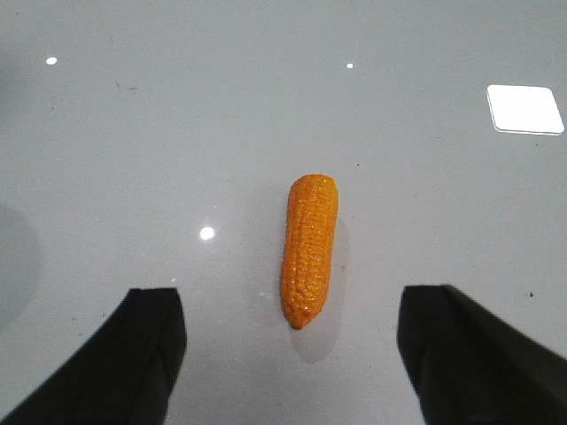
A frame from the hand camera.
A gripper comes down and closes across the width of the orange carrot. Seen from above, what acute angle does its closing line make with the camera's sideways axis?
approx. 6°

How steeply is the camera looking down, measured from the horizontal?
approx. 56°

